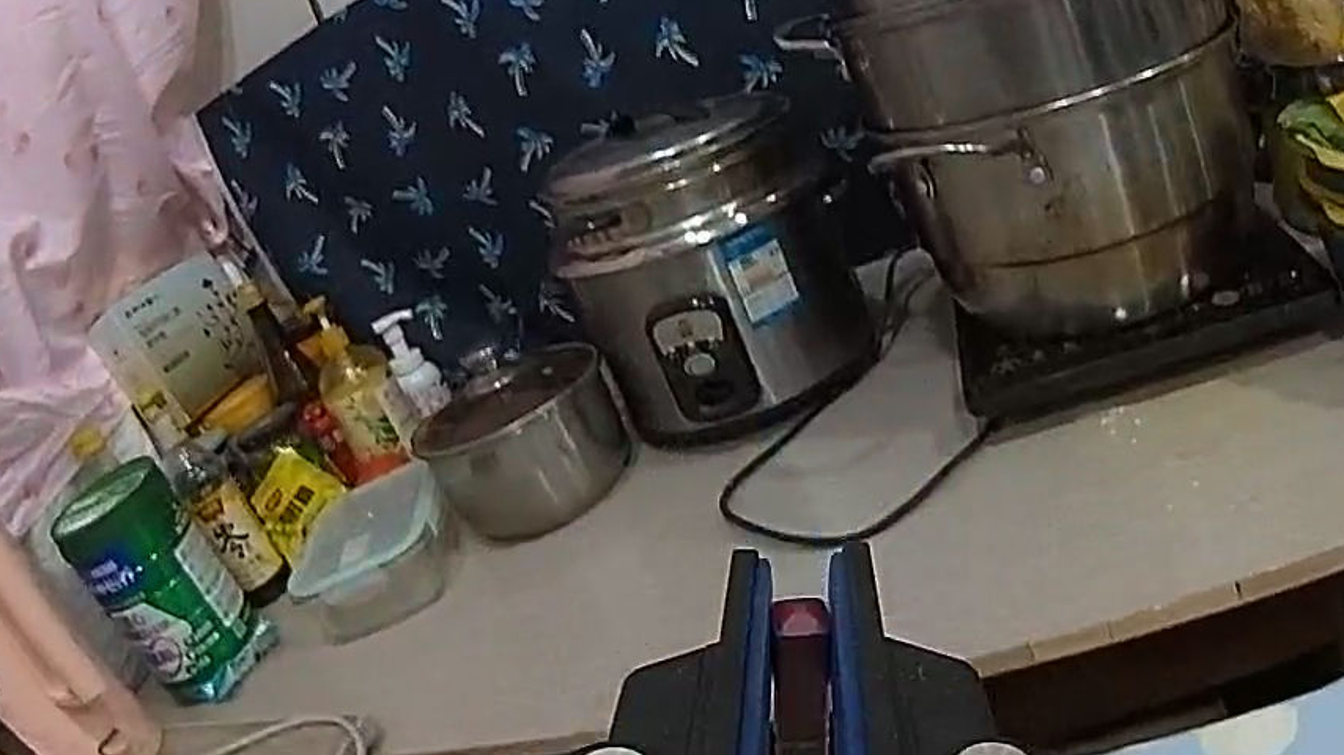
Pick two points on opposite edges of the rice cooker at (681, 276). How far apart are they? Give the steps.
Actual size ≈ 22.5 cm
Edge pixels: (578, 303), (837, 238)
Size in the image = √((837 − 578)² + (303 − 238)²) = 267 px
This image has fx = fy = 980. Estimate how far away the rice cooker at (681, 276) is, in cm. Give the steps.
Distance = focal length × actual size ÷ size in the image = 980 × 22.5 ÷ 267 = 82.6 cm
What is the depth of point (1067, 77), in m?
0.58
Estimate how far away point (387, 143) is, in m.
1.05
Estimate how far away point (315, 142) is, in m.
1.06
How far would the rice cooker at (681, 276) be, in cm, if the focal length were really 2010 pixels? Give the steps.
Distance = focal length × actual size ÷ size in the image = 2010 × 22.5 ÷ 267 = 169.4 cm
